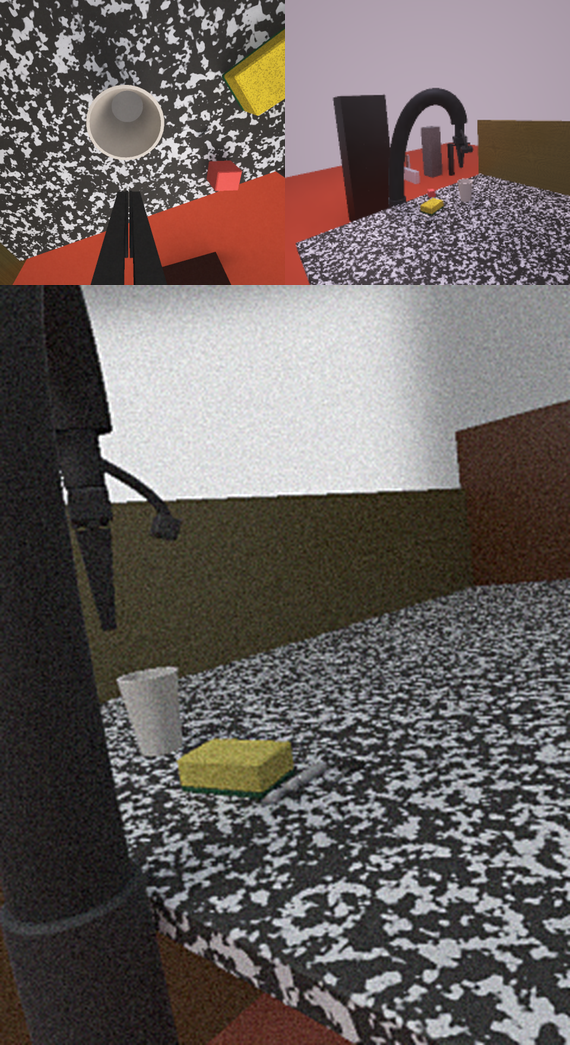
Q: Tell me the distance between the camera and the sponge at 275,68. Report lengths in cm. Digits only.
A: 21.0
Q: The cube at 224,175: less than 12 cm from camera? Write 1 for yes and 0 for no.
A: 0
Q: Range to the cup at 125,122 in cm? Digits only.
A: 25.1
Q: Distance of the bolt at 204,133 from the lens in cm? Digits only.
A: 26.7
